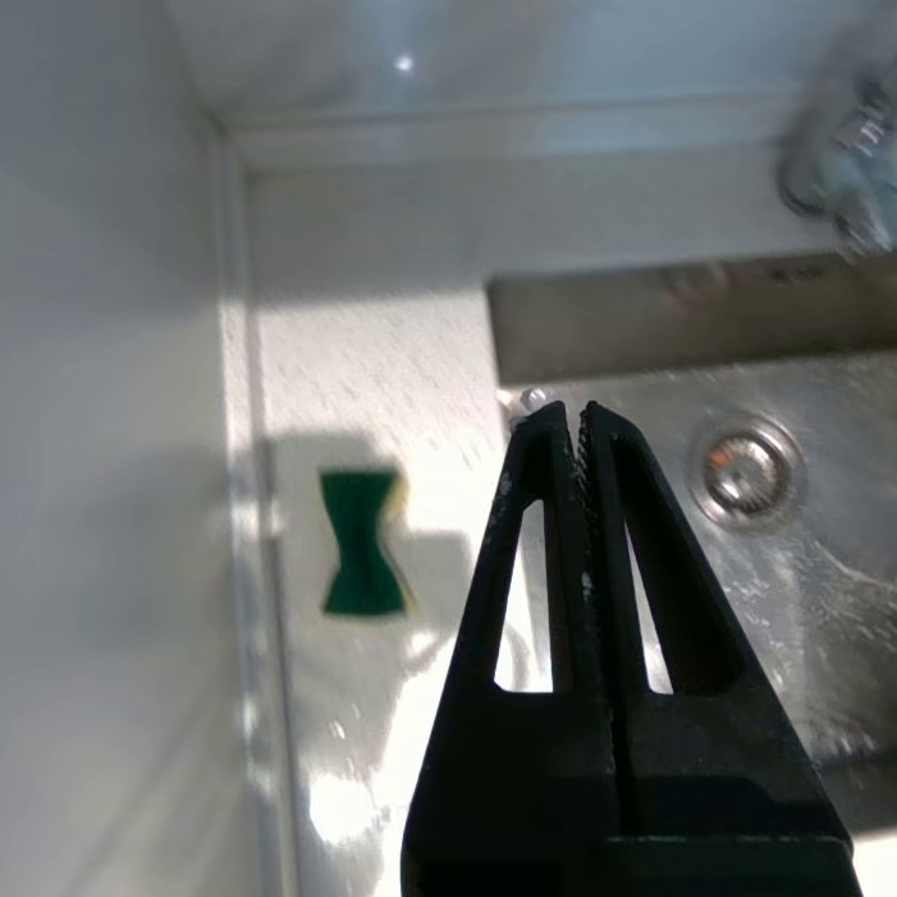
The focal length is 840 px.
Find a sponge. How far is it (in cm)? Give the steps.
Position in the image: (360, 540)
Edges: (359, 469), (365, 617)
Size in the image = √((365 − 359)² + (617 − 469)²) = 148 px
Physical size ≈ 9.3 cm
Distance = focal length × physical size / size in the image = 840 × 9.3 / 148 = 52.8 cm
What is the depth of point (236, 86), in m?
0.52
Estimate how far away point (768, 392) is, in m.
0.81
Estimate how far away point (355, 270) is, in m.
0.58
